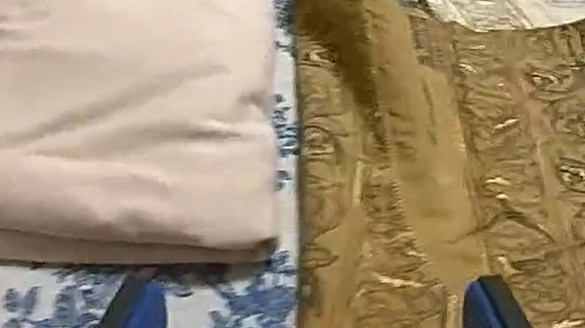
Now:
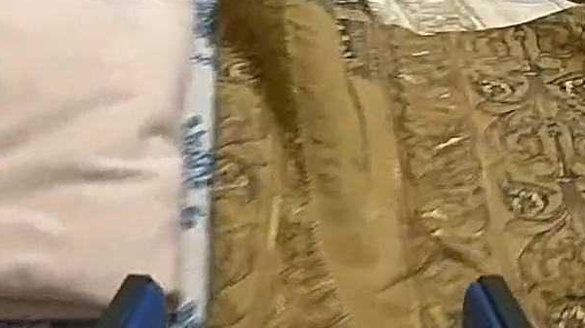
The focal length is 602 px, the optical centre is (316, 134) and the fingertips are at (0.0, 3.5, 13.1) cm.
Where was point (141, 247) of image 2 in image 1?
[245, 198]
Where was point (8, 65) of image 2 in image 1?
[107, 40]
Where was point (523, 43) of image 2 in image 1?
[568, 41]
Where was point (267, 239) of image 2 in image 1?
[352, 197]
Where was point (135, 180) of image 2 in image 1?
[236, 141]
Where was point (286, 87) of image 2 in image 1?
[365, 69]
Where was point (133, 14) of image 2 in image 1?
[218, 1]
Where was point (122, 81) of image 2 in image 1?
[216, 56]
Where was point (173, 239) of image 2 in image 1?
[271, 194]
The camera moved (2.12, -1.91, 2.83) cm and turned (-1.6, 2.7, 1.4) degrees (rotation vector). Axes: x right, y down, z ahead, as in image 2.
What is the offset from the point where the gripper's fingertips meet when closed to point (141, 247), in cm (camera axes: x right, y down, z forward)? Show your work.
Match in image 1: (245, 198)
Lens distortion: too large to triangulate
Depth: about 18.7 cm
Right of the camera: about -5.7 cm
Down from the camera: about 3.7 cm
From the fingertips = (right, down, depth) - fingertips = (-5.7, 3.7, 18.7) - (0.0, 3.5, 13.1) = (-5.7, 0.2, 5.6) cm
Between the fingers? no
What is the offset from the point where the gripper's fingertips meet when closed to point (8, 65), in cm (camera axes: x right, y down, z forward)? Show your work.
Match in image 1: (107, 40)
Lens distortion: too large to triangulate
Depth: about 22.5 cm
Right of the camera: about -12.8 cm
Down from the camera: about -2.9 cm
From the fingertips = (right, down, depth) - fingertips = (-12.8, -2.9, 22.5) - (0.0, 3.5, 13.1) = (-12.8, -6.4, 9.4) cm
Between the fingers? no
